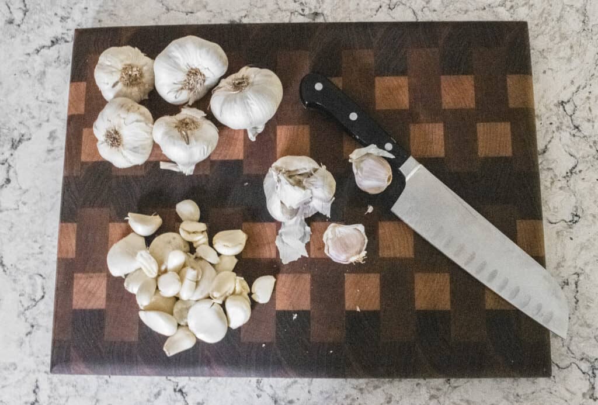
The chef's knife is at a depth of 61.9 cm.
The wooden cutting board at (x=320, y=295) appears at a camera distance of 63.2 cm.
Measured from the camera, the pile of garlic cloves is 60.5 cm away.
From the pile of garlic cloves at (x=187, y=279) to pixel (x=517, y=327) it is 28.0 cm.
The chef's knife at (x=450, y=217) and the wooden cutting board at (x=320, y=295) are 12.8 cm apart.
Taking depth into account, pixel (x=173, y=131) and pixel (x=596, y=303) are 39.5 cm apart.
